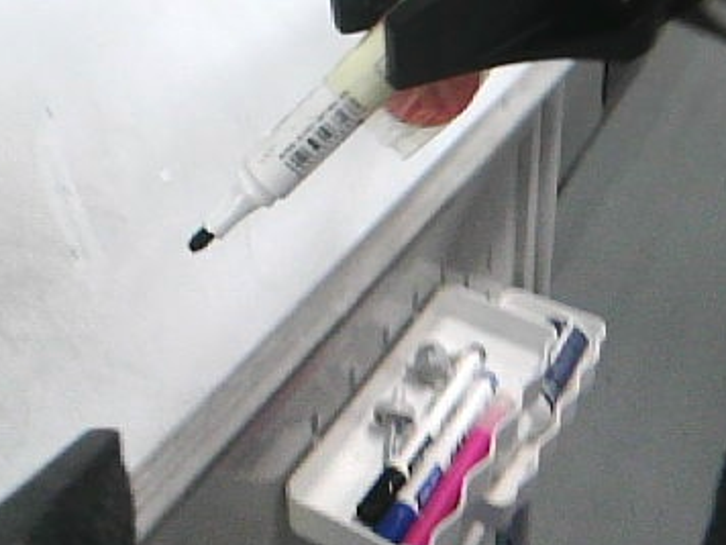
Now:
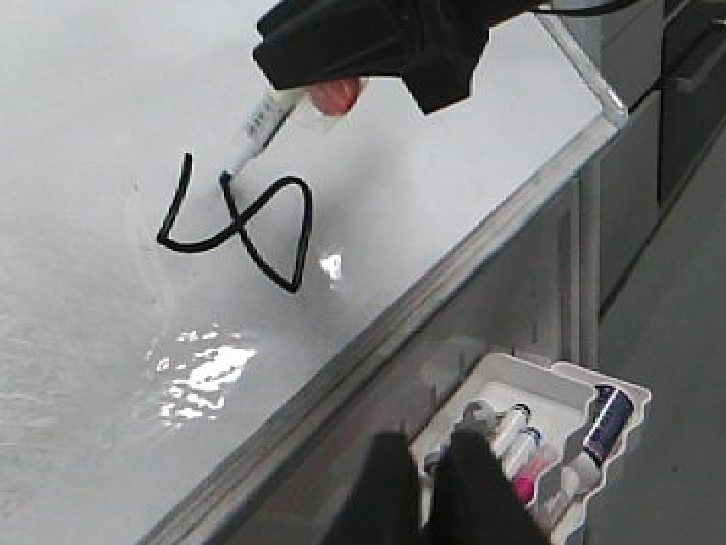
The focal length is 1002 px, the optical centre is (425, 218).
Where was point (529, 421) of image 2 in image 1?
[484, 363]
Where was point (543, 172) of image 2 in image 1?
[513, 94]
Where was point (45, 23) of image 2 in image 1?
out of view
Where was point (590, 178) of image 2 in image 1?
[555, 95]
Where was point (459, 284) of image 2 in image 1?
[424, 224]
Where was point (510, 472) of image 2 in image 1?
[465, 425]
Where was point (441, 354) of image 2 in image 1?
[394, 288]
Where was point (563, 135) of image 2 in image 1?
hidden
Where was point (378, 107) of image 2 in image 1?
hidden
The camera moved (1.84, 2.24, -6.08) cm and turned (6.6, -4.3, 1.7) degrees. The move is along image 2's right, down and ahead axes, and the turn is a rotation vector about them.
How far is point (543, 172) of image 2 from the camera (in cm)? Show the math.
In image 1: (513, 94)
Lens distortion: small
Without the rotation = (513, 94) rotated by (-6.6, 4.3, -1.7) degrees = (586, 206)
Parallax in x = 586 - 543 = 43 px
Pixels from centre = 586 - 425 = 161 px
Depth = (focal length · move right - pixels from centre · move ahead) / parallax = (1002 · 1.84 - 161 · (-6.08)) / 43 = (1843.68 - (-978.88)) / 43 = 2822.56 / 43 = 65.6 cm
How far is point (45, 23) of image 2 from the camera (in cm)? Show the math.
In image 1: out of view, so can't triangulate
Depth by eye ≈ 44.7 cm
